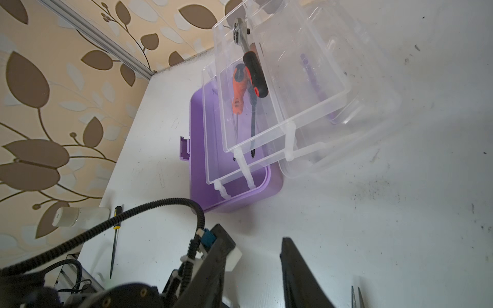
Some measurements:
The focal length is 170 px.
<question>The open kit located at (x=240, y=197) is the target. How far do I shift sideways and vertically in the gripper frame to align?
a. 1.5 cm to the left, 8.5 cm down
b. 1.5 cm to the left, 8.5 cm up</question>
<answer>a. 1.5 cm to the left, 8.5 cm down</answer>
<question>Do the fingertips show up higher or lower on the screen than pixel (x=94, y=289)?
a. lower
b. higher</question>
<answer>b. higher</answer>
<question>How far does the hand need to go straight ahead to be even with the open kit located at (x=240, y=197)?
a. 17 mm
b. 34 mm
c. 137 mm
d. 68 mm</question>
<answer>c. 137 mm</answer>
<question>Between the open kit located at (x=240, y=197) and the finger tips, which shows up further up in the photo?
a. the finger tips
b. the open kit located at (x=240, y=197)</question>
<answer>b. the open kit located at (x=240, y=197)</answer>
